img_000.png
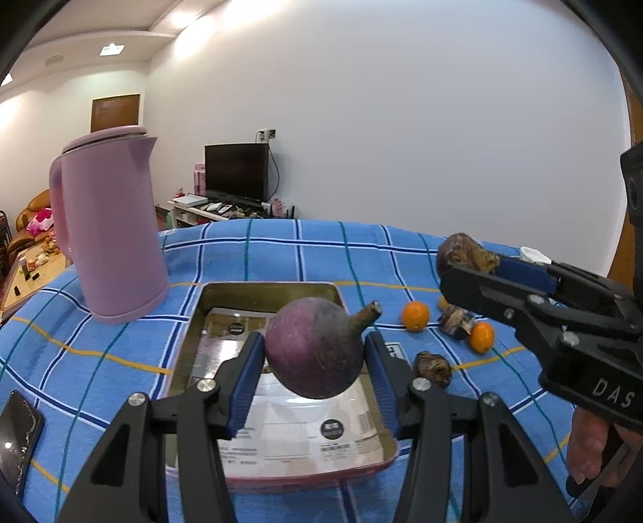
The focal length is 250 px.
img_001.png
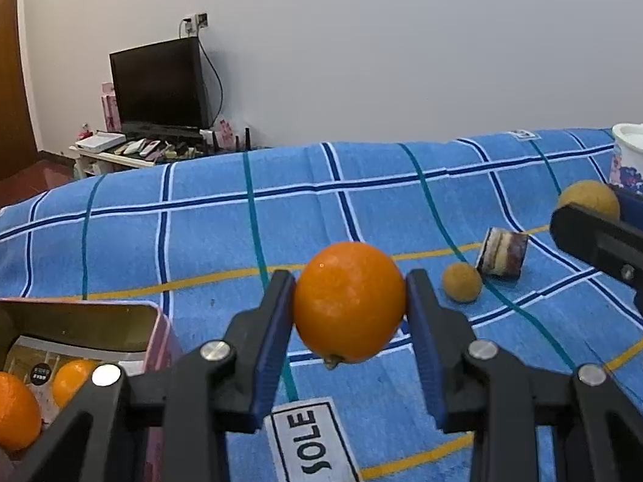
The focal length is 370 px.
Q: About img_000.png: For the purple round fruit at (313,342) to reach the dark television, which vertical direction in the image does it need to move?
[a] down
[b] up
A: [b]
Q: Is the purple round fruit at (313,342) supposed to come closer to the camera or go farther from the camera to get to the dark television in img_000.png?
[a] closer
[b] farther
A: [b]
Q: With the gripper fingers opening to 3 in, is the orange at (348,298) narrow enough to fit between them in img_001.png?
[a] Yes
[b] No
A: [a]
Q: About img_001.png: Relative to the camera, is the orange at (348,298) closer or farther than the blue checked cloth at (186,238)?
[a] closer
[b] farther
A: [a]
